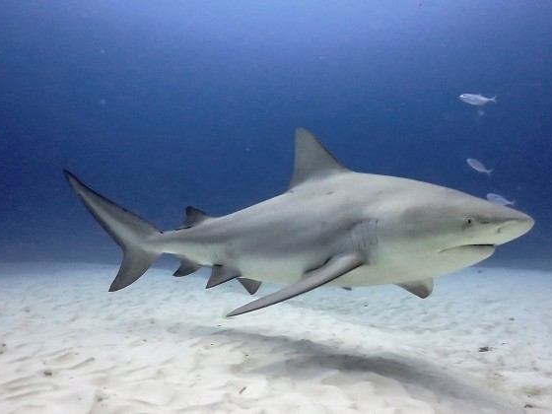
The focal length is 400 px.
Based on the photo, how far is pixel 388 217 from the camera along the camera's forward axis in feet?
9.49

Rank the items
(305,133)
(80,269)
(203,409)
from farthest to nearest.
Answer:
1. (80,269)
2. (305,133)
3. (203,409)

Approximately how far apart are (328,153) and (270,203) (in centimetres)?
78

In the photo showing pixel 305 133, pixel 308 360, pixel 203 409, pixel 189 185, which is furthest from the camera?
pixel 189 185

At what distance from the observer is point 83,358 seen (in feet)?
11.7

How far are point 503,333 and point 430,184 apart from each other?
352 centimetres

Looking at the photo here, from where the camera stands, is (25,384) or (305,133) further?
(305,133)

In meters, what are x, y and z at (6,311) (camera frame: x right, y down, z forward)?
(-3.92, 1.54, 6.38)

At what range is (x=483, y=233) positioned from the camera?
237 centimetres

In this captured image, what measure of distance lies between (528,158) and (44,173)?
7072 cm

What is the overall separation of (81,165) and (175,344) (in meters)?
74.7

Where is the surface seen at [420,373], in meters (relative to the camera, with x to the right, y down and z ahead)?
(1.25, 1.43, 3.33)

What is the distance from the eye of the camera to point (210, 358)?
3564mm

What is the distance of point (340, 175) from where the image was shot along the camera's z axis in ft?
12.6

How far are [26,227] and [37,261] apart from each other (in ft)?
66.9

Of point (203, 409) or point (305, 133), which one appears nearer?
point (203, 409)

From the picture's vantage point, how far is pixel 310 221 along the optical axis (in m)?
3.49

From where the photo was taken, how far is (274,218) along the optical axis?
12.5ft

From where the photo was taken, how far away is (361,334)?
16.0 ft

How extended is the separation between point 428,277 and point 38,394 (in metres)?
2.75

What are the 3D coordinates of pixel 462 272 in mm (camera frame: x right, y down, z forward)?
(6003, 2107, 12291)

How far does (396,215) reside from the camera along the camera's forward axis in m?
2.84

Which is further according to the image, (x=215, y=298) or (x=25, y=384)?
(x=215, y=298)
